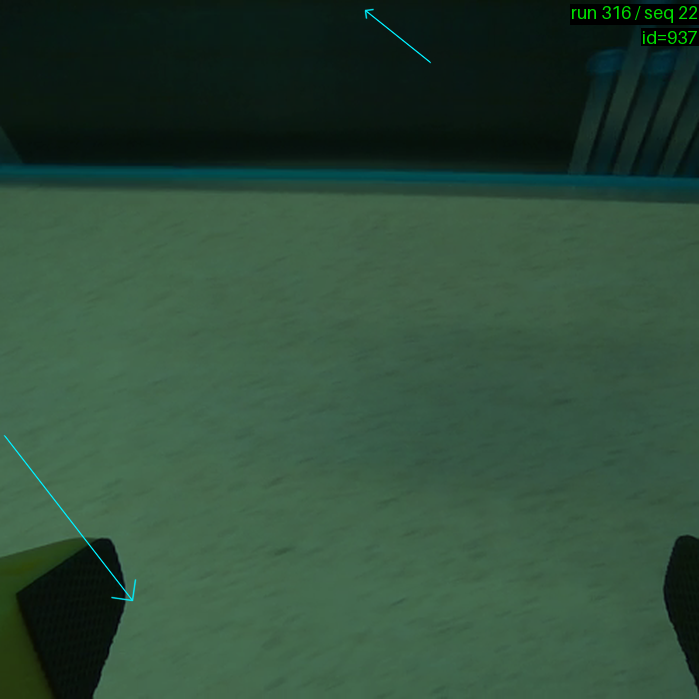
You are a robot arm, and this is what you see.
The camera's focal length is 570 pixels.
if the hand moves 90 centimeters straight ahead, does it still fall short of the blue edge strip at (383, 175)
no
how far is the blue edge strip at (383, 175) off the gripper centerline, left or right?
0.5 centimeters left, approximately.
